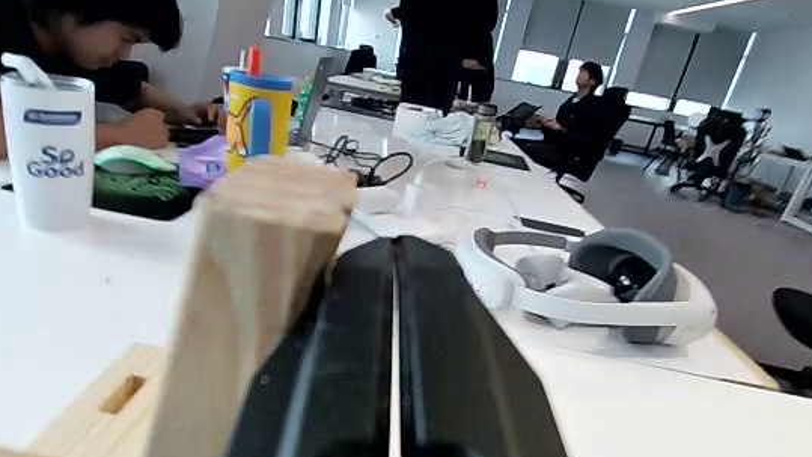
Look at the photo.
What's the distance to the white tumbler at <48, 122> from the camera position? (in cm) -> 49.2 centimetres
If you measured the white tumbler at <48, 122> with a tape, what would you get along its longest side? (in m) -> 0.160 metres
